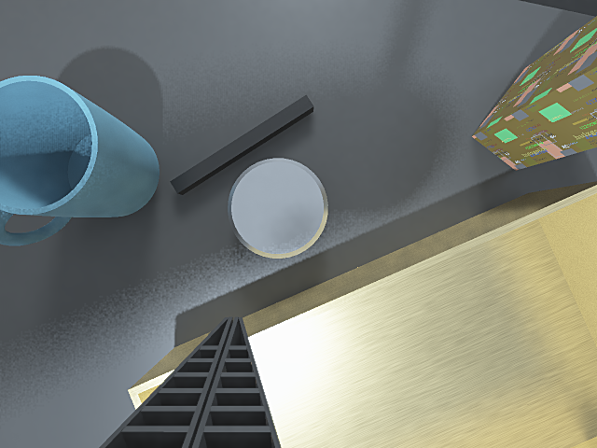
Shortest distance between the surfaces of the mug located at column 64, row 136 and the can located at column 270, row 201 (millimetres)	74
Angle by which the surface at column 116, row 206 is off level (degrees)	88
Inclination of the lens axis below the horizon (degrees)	89
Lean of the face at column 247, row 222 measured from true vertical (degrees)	90
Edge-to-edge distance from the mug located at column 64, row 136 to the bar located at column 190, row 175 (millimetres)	15
